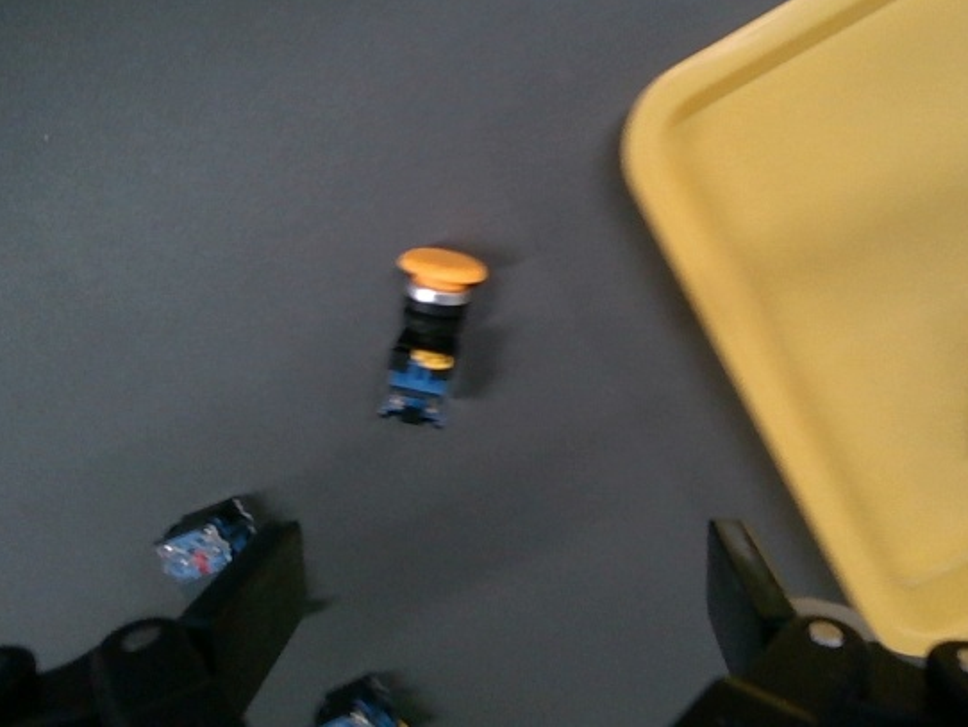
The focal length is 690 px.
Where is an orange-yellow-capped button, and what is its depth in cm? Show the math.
Location: (443, 270)
Endpoints: (398, 263), (486, 276)
Apparent size = √((486 - 398)² + (276 - 263)²) = 89 px
Physical size ≈ 4.0 cm
Distance = focal length · physical size / apparent size = 690 · 4.0 / 89 = 31.0 cm
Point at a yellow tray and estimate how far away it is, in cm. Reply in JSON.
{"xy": [872, 168], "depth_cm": 32.1}
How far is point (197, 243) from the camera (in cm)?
33.0
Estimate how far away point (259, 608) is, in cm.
12.8
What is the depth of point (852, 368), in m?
0.347
